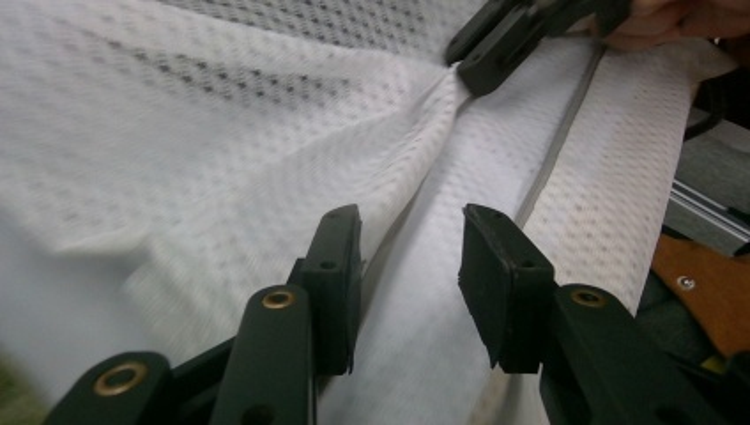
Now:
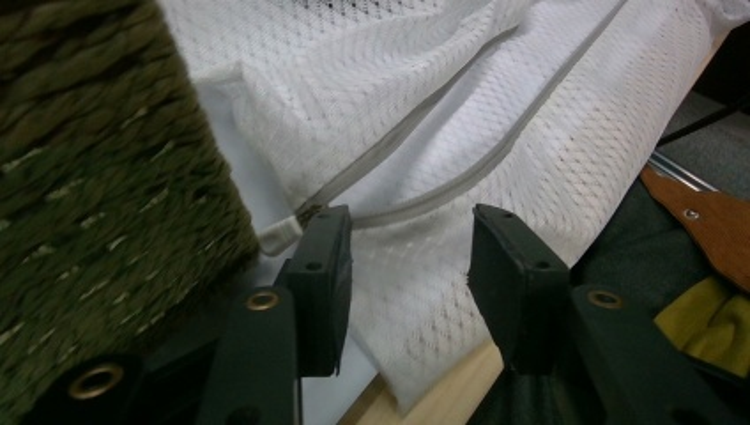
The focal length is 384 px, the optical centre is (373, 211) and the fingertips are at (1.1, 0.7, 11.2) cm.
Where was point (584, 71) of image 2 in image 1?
[569, 161]
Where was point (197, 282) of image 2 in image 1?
out of view
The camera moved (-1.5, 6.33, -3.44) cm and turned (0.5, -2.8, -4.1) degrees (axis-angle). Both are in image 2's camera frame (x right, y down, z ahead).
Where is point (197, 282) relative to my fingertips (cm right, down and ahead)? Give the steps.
In image 1: out of view, so can't triangulate
Depth ≈ 11.9 cm
Right of the camera = (x − centre x) × depth / focal length = (197 − 373) × 11.9 / 384 = -5.5 cm
Down from the camera = (y − centre y) × depth / focal length = (282 − 211) × 11.9 / 384 = 2.2 cm
From the fingertips = (right, down, depth) − fingertips = (-5.5, 2.2, 11.9) − (1.1, 0.7, 11.2) = (-6.6, 1.5, 0.7) cm
Between the fingers? no
